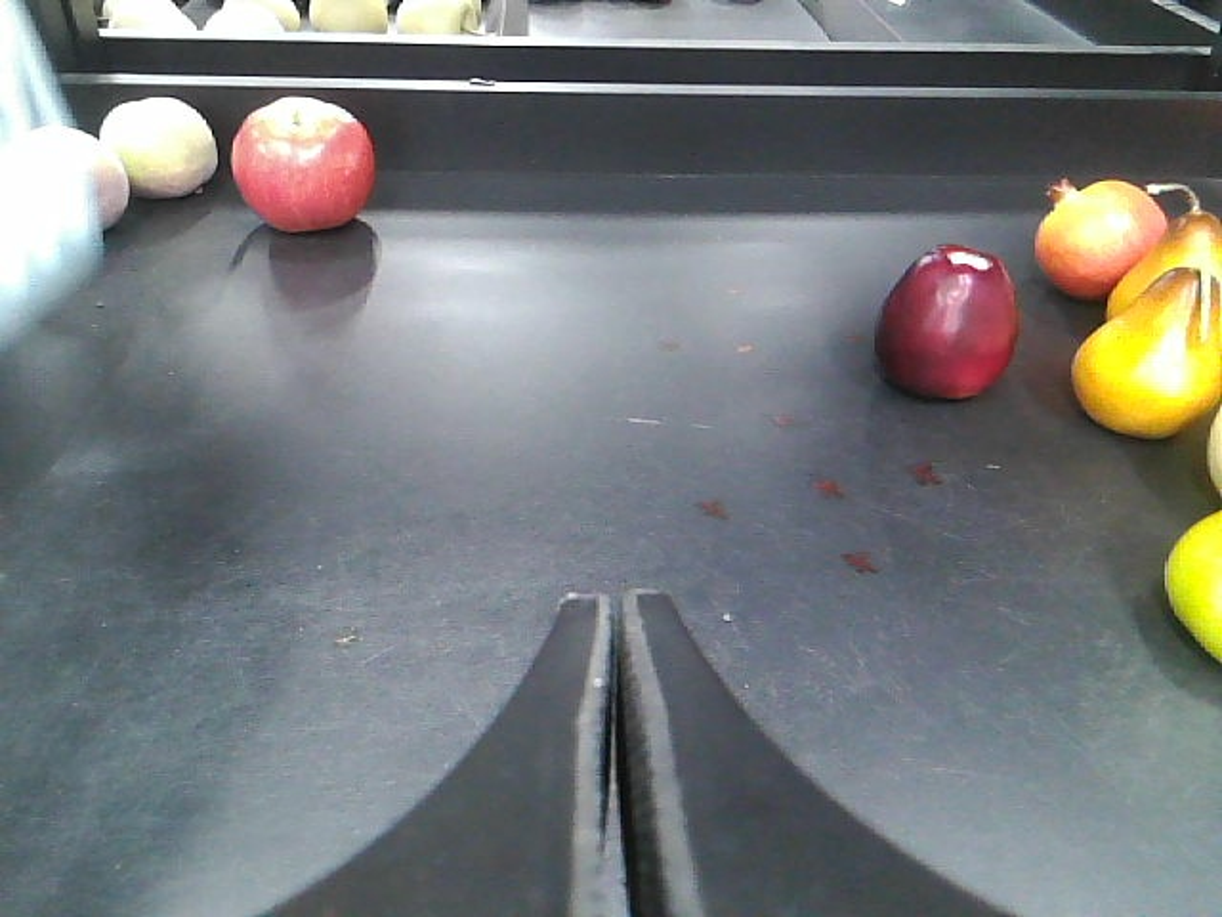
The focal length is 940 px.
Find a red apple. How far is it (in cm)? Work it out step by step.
Position in the image: (302, 153)
Edges: (302, 98), (302, 232)
Apparent span = 232 - 98 = 134 px
Real span ≈ 9.8 cm
Depth = focal length * real span / apparent span = 940 * 9.8 / 134 = 68.7 cm
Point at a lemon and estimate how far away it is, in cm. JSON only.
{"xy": [1194, 562], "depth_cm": 40.6}
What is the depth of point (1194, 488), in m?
0.508
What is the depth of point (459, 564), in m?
0.442
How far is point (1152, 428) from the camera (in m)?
0.520
